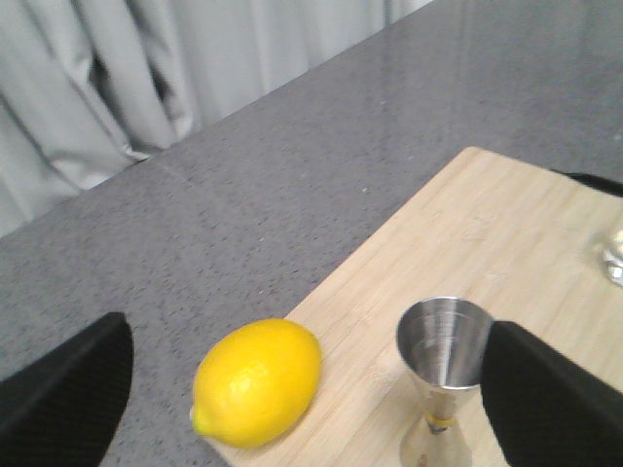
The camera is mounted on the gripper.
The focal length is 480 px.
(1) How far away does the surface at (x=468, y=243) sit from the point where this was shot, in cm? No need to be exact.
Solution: 41 centimeters
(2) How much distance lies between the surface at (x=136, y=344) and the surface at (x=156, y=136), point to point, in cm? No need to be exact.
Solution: 30 centimeters
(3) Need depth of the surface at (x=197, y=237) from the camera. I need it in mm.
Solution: 488 millimeters
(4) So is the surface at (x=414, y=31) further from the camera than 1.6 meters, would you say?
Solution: no
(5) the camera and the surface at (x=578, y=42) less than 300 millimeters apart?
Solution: no
